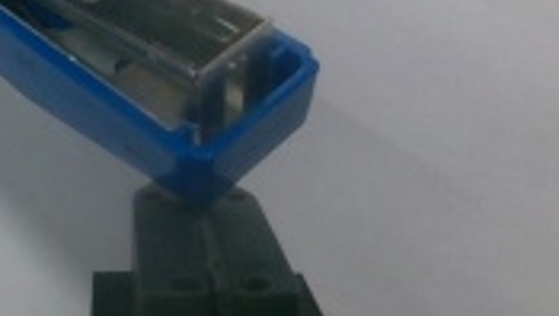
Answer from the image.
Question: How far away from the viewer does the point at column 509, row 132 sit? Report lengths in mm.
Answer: 157 mm

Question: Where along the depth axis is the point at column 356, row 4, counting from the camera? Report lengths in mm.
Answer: 169 mm

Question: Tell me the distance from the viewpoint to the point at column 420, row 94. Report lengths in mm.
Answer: 158 mm

